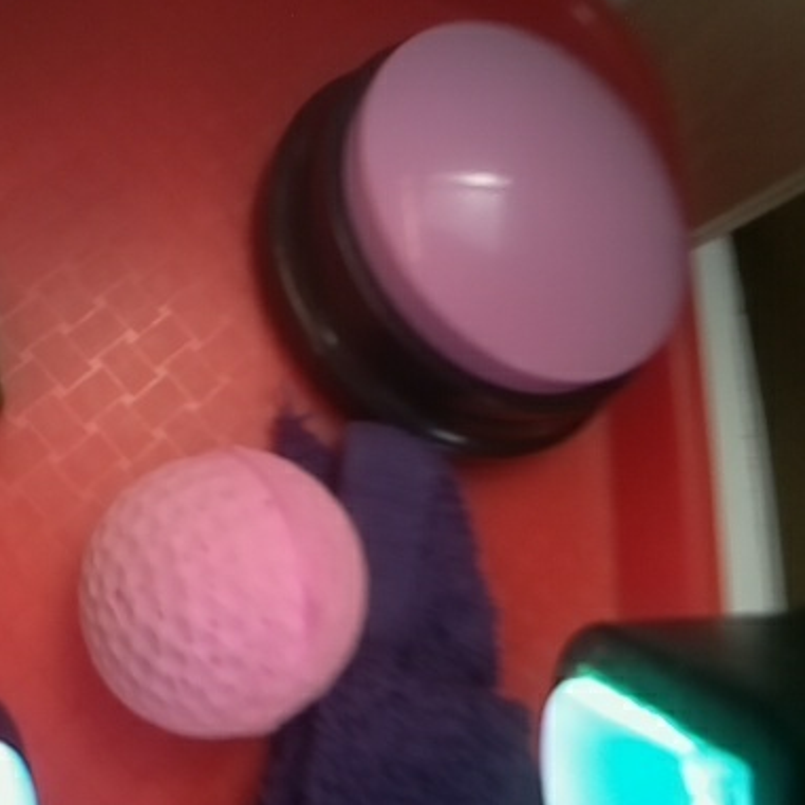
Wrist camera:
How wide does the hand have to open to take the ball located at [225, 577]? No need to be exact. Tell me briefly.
Somewhere near 0.04 m.
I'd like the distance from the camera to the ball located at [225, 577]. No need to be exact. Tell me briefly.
Roughly 0.09 m from the viewpoint.
